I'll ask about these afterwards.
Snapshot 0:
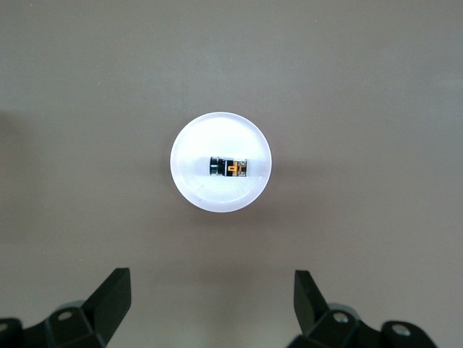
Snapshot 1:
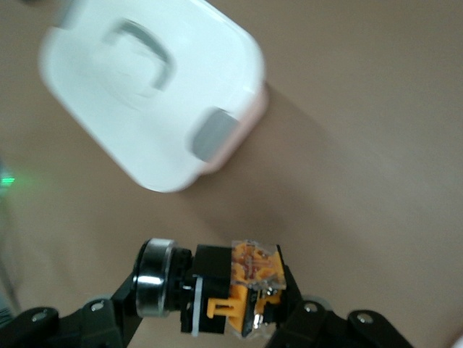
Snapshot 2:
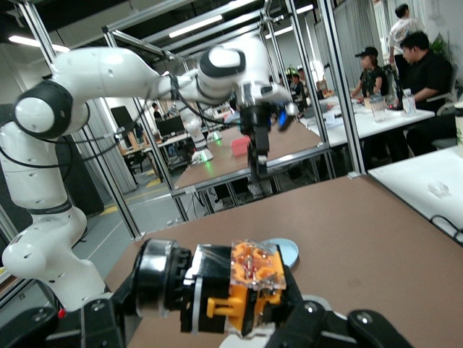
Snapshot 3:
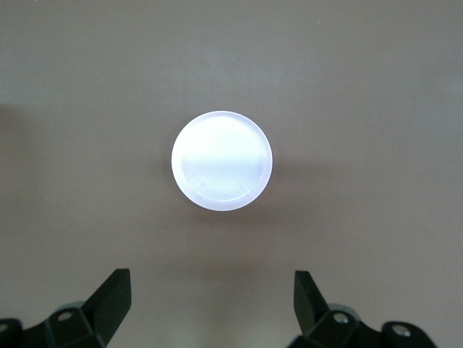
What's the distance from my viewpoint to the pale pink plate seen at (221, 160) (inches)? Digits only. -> 21
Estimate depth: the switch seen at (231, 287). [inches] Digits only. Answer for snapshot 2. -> 4
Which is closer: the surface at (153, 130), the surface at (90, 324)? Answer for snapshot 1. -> surface at (90, 324)
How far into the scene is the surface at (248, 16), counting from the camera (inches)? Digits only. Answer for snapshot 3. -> 19
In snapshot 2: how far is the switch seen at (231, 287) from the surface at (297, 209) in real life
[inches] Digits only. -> 44
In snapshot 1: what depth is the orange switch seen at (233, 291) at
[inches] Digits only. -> 4
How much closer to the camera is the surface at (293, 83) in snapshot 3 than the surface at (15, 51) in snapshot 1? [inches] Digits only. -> 9
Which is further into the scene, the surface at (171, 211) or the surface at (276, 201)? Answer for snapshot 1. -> surface at (171, 211)
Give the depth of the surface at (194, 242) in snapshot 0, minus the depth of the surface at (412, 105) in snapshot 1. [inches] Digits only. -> 6
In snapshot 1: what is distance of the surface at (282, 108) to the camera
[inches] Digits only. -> 19
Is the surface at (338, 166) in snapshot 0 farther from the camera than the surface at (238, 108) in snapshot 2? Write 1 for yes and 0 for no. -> 0
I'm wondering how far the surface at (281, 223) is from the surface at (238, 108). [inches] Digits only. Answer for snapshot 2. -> 25
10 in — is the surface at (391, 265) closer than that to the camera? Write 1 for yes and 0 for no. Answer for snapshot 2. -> 0
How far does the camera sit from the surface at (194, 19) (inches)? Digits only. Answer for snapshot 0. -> 19
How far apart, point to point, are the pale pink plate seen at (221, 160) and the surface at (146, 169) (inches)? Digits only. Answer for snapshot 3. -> 6
